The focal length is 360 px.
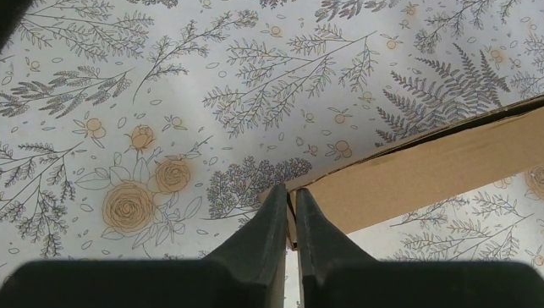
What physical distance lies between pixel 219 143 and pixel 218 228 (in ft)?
0.223

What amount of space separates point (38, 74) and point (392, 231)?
0.315 m

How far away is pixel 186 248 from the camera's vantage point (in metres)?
0.289

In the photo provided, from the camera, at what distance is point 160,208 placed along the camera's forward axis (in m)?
0.292

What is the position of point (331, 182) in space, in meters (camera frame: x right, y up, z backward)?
(0.028, -0.013, -0.168)

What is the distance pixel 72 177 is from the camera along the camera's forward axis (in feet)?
0.955

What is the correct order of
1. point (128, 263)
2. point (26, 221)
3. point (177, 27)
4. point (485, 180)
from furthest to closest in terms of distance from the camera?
point (177, 27), point (26, 221), point (485, 180), point (128, 263)

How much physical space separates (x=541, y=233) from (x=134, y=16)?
40.7 centimetres

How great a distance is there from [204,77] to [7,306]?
28.9 cm

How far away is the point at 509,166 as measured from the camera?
179 mm

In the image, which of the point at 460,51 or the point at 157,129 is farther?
the point at 460,51

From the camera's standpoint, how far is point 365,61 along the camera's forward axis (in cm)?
32.3

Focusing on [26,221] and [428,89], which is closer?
[26,221]

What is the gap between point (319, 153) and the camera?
30.8 cm

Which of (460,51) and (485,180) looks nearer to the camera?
(485,180)

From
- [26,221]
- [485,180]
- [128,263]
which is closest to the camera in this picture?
[128,263]

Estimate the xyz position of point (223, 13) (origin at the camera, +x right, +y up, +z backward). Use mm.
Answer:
(-42, 122, -319)

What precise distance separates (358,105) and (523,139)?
15.2 cm

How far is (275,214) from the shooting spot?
0.110 meters

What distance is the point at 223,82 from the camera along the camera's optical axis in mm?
310

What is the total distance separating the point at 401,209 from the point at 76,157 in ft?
0.811

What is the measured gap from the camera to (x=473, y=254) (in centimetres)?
30.4

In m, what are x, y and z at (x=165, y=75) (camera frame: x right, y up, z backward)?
(-0.088, 0.065, -0.308)
